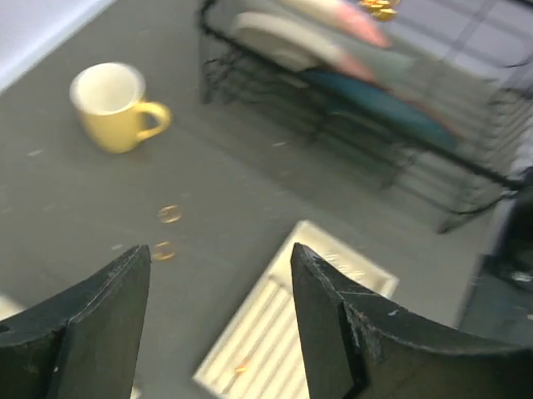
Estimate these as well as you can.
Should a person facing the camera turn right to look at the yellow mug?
yes
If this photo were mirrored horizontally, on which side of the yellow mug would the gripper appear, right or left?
left
